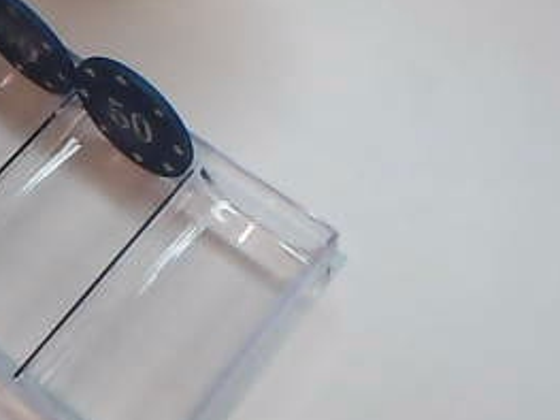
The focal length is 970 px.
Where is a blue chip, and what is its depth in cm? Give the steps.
Location: (122, 103)
Opposite edges: (81, 63), (186, 168)
Apparent size = √((186 − 81)² + (168 − 63)²) = 148 px
Actual size ≈ 3.7 cm
Distance = focal length × actual size ÷ apparent size = 970 × 3.7 ÷ 148 = 24.2 cm
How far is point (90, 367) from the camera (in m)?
0.24
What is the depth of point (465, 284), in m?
0.24
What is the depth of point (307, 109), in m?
0.27
